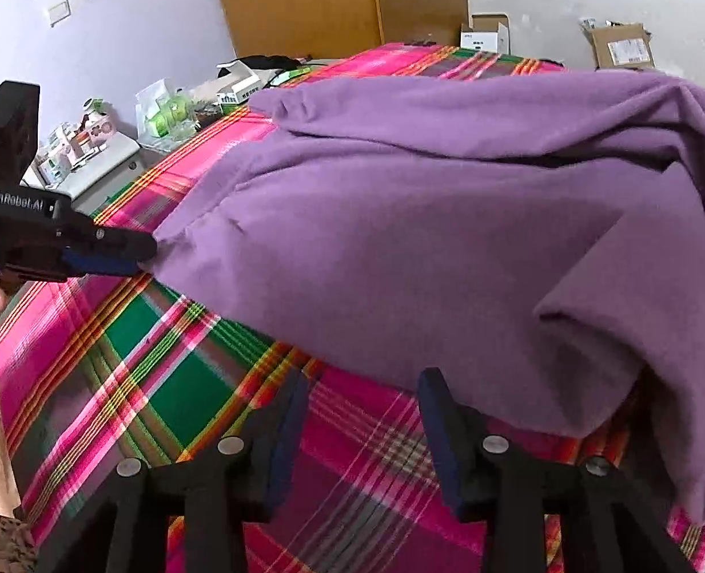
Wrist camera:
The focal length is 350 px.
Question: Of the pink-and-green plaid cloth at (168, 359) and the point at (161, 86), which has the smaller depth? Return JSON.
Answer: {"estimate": "pink-and-green plaid cloth at (168, 359)"}

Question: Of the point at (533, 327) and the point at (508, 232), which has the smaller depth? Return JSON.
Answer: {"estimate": "point at (533, 327)"}

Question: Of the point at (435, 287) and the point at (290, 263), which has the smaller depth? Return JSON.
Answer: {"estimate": "point at (435, 287)"}

